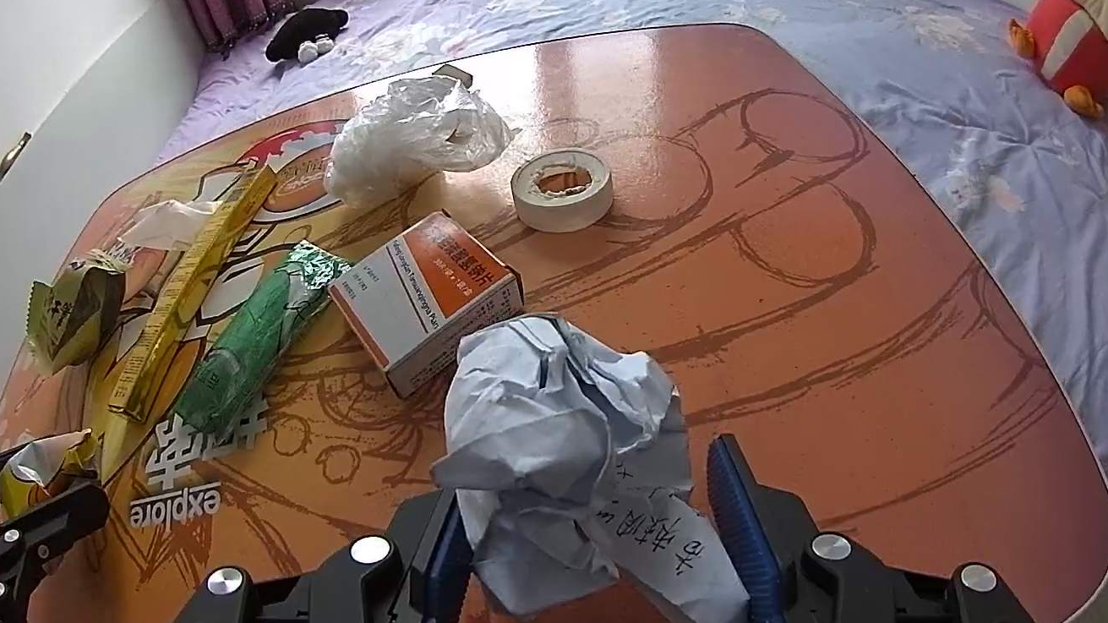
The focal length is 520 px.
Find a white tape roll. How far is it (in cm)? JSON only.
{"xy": [560, 190], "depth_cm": 19.3}
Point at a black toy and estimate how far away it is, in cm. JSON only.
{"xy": [307, 34], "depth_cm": 99.3}
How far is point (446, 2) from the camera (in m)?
1.072
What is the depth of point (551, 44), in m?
0.312
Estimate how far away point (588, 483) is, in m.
0.078
